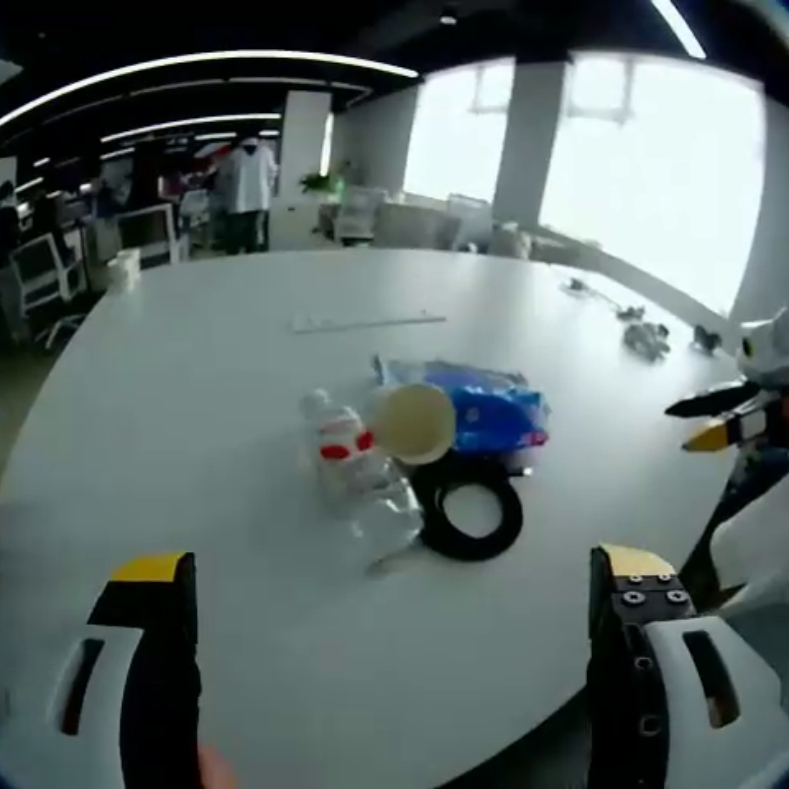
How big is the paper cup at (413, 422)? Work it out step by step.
Real span ≈ 6.8 cm
Opposite edges: (413, 385), (413, 464)
Span in pixels = 464 - 385 = 79 px
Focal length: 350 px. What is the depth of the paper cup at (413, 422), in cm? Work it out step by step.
Depth = focal length · real span / span in pixels = 350 · 6.8 / 79 = 30.1 cm
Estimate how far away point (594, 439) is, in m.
0.405
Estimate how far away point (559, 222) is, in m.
2.254
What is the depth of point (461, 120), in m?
2.776
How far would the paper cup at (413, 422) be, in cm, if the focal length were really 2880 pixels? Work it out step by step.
Depth = focal length · real span / span in pixels = 2880 · 6.8 / 79 = 247.9 cm
